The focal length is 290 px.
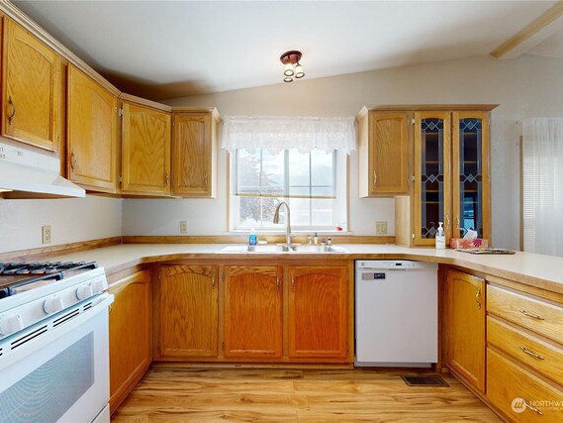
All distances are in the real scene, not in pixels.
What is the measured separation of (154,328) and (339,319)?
4.53 feet

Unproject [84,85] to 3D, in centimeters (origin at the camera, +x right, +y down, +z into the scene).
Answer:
(-121, -77, 175)

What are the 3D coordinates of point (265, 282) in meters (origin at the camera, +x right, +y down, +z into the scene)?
(-0.12, 0.53, 2.19)

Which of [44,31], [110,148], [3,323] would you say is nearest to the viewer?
[3,323]

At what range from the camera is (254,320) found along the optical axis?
2.19 m

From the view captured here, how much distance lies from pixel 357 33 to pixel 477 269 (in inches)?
70.9

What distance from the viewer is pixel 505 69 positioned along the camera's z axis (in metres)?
2.92

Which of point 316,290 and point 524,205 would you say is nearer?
point 316,290

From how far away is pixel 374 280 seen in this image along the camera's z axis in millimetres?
2195

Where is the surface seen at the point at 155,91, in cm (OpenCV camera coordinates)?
(-113, -108, 259)

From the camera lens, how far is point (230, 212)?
112 inches

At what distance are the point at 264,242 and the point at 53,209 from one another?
162cm

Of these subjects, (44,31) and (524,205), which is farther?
(524,205)

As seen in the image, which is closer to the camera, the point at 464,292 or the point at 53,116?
the point at 53,116

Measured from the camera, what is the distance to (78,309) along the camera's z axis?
46.6 inches

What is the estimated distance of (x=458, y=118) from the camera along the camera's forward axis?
99.1 inches

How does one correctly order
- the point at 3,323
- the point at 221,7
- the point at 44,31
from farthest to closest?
the point at 221,7 → the point at 44,31 → the point at 3,323

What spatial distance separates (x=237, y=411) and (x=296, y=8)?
8.13 ft

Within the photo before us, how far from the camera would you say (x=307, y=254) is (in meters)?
2.17

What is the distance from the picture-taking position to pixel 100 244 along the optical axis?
94.0 inches

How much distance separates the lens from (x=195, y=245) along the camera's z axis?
8.85 ft

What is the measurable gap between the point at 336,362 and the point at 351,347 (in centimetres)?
16

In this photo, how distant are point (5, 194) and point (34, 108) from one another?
0.51 m
